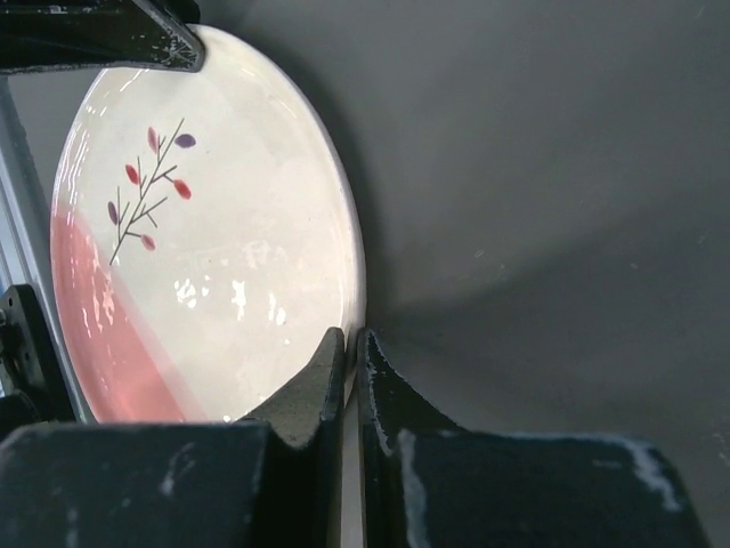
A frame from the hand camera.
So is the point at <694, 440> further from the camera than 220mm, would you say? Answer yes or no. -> No
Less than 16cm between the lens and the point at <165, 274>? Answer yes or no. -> No
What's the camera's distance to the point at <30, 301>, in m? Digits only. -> 0.301
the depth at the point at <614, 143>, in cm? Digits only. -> 11.2
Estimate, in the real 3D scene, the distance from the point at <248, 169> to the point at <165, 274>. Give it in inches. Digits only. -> 2.8
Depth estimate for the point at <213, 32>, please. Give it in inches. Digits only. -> 6.6
